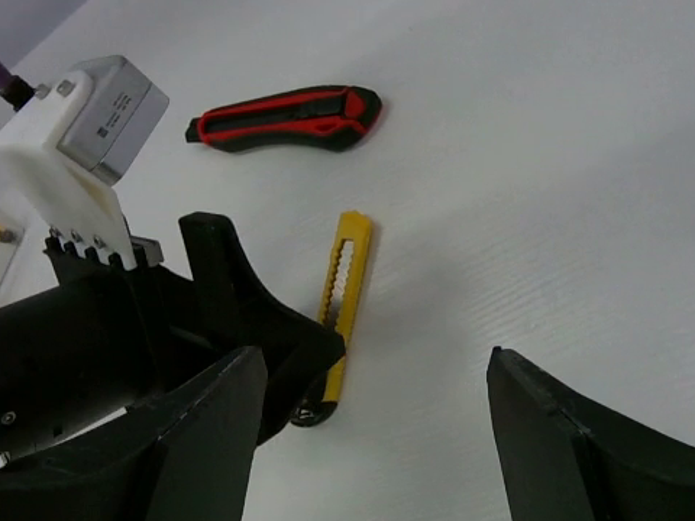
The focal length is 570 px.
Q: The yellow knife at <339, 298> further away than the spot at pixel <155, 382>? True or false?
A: True
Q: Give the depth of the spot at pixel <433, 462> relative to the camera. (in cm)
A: Approx. 27.8 centimeters
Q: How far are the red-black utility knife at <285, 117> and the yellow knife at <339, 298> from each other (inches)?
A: Approx. 5.0 inches
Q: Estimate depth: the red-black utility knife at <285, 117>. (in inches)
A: Approx. 14.6 inches
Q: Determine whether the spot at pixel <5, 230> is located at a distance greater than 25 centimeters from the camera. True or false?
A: True
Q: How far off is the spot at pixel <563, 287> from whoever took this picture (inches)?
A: Approx. 10.4 inches
